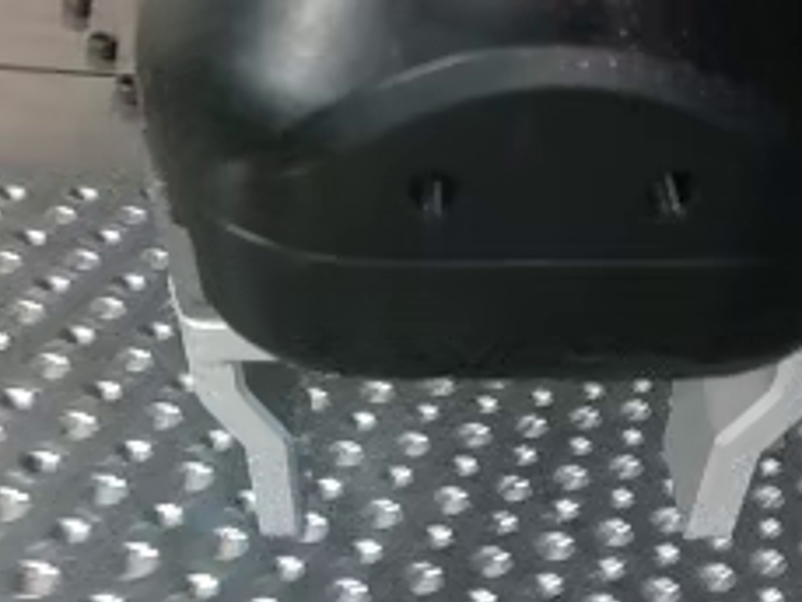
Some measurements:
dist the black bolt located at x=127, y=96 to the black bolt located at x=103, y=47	3 cm
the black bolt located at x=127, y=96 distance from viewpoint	35 cm
